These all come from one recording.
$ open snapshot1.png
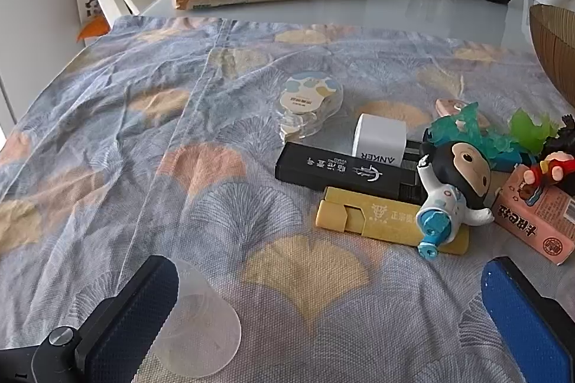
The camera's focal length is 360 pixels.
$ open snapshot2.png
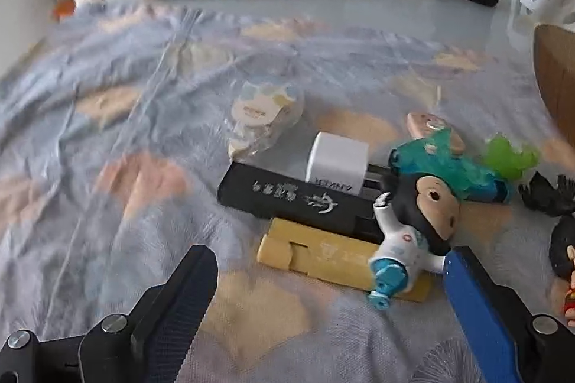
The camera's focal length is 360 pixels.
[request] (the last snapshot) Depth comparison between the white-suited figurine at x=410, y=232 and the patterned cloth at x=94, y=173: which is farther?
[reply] The patterned cloth sits farther back.
